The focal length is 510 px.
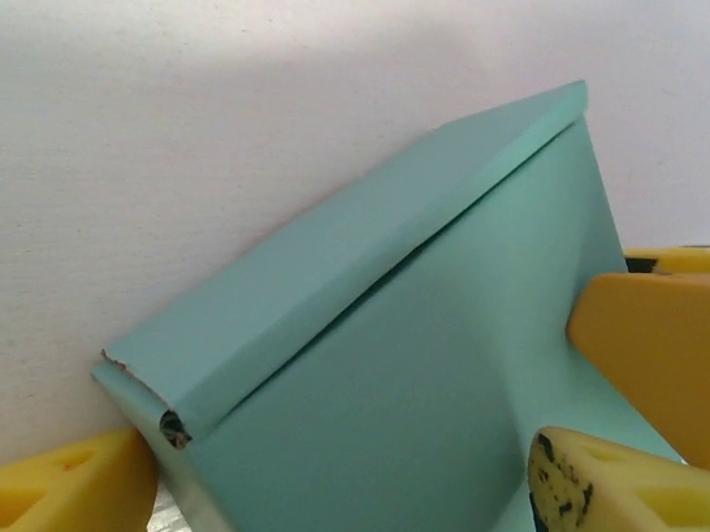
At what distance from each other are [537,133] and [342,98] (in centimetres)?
4.5

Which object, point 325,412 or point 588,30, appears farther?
point 588,30

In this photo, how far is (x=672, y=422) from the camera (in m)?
0.090

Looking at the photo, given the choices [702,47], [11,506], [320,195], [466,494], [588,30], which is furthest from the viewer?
[702,47]

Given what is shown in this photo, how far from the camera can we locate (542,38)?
171 millimetres

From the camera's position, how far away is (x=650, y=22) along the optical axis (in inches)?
8.67

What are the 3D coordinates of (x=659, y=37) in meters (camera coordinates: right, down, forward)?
(0.133, -0.100, 0.226)

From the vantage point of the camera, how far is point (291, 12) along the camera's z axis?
111mm

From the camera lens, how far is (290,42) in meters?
0.110

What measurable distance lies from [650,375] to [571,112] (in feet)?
0.177

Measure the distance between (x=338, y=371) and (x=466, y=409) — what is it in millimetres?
28

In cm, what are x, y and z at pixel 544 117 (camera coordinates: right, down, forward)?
(3.7, -2.9, 10.2)

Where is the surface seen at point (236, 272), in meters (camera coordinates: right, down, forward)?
(-0.023, 0.001, 0.096)

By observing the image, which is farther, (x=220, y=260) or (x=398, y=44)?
(x=398, y=44)

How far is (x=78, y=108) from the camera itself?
0.085m

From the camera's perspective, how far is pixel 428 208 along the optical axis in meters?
0.085

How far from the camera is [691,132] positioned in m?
0.249

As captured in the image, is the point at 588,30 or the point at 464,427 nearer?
the point at 464,427

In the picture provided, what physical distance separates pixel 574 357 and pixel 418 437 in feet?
0.139

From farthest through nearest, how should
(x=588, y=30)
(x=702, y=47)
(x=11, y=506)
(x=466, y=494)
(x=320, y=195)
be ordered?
(x=702, y=47) → (x=588, y=30) → (x=320, y=195) → (x=466, y=494) → (x=11, y=506)

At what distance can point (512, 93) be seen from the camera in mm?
161

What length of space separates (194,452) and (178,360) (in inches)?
0.53

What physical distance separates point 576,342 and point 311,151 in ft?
0.227
